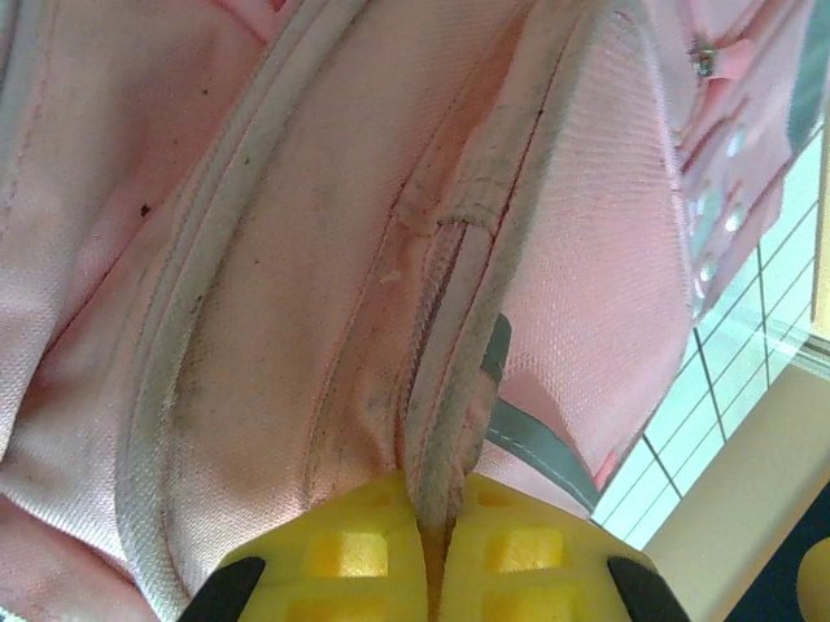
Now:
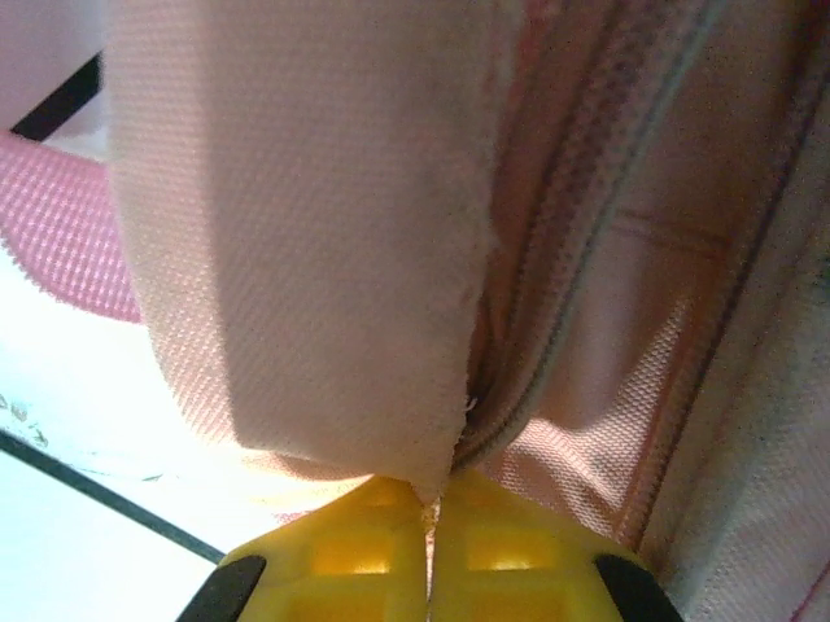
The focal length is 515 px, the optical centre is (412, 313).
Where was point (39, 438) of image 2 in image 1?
out of view
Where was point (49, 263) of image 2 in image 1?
out of view
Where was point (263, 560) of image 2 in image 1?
on the gripper
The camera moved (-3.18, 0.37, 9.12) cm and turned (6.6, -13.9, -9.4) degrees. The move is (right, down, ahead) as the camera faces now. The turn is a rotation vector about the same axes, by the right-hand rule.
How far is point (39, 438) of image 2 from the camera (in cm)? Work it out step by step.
Same point in image 1: out of view, so can't triangulate
Estimated depth: about 10.1 cm
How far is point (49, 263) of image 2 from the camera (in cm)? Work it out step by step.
Same point in image 1: out of view, so can't triangulate
Estimated depth: about 8.6 cm
